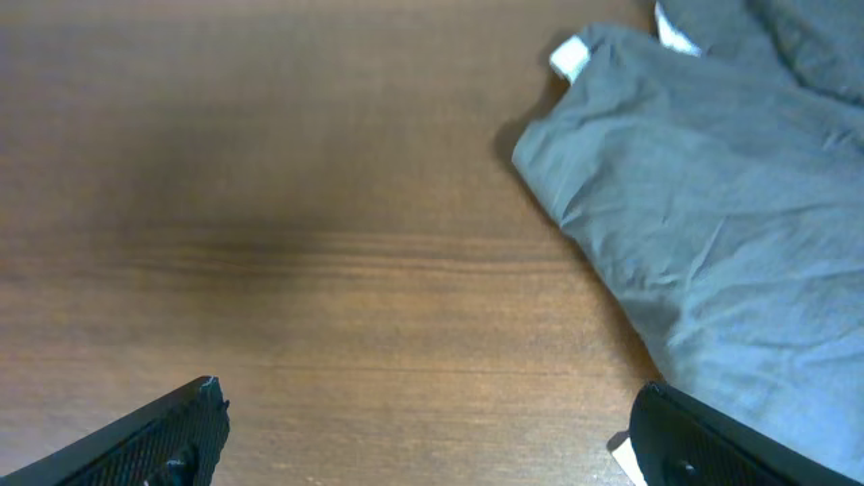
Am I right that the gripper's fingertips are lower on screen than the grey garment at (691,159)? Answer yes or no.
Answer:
Yes.
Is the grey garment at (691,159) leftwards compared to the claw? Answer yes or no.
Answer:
no
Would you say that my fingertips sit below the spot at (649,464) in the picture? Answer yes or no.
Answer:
No.
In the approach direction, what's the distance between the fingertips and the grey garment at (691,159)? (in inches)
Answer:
I'd say 8.9 in.
